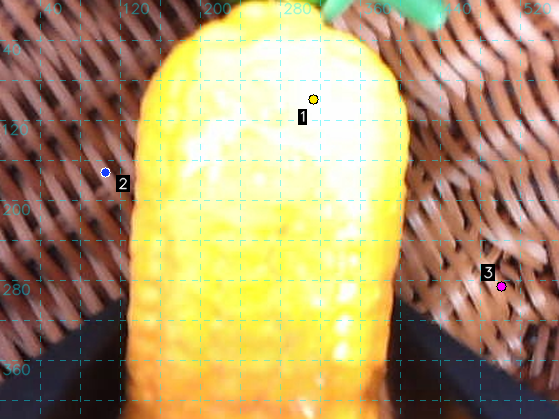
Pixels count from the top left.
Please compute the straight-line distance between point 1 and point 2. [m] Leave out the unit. 0.066
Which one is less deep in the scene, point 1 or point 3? point 1
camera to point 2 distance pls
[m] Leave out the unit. 0.138
